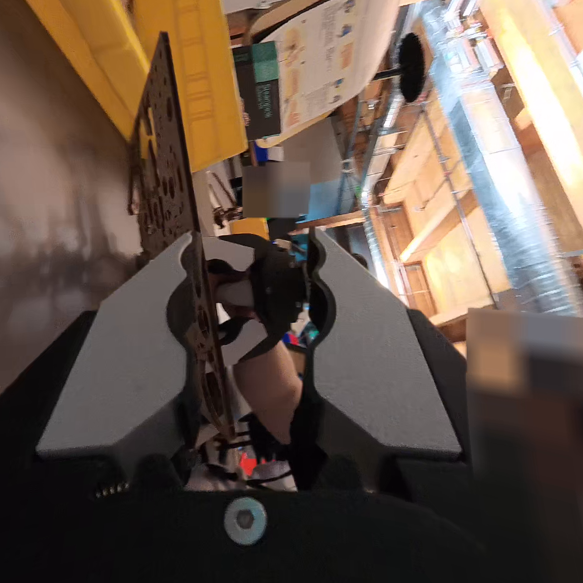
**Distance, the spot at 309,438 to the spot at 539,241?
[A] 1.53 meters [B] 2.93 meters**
B

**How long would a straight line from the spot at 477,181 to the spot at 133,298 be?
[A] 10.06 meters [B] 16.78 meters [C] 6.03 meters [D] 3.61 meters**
D

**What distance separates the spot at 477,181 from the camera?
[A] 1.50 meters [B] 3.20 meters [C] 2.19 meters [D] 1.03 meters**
B

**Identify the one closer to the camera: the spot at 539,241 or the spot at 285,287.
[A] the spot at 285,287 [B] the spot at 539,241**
A

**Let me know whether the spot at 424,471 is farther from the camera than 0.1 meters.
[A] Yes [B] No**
B

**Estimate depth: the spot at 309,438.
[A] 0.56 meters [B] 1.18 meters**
A

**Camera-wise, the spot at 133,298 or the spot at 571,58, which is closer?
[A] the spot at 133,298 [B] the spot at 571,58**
A

